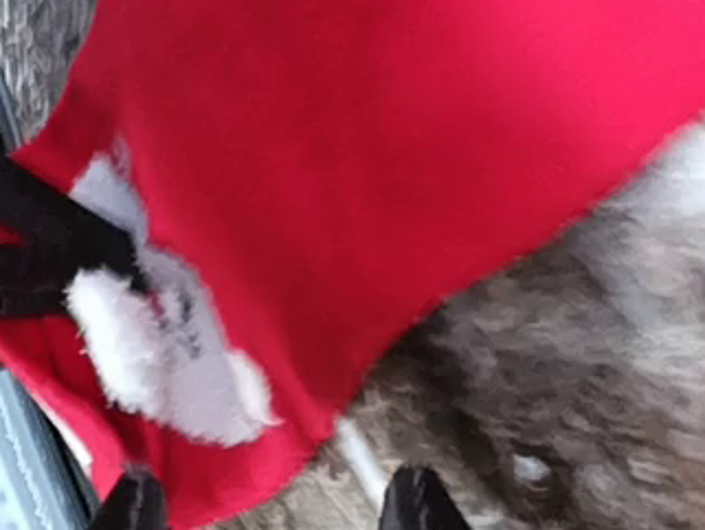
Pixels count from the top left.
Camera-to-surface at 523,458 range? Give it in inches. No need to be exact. 4
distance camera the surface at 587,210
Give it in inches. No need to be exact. 3
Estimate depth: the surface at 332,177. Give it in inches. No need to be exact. 4
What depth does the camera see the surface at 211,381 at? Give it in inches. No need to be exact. 5
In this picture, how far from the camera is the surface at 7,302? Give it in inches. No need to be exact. 4
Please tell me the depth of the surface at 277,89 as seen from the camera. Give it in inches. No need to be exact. 4
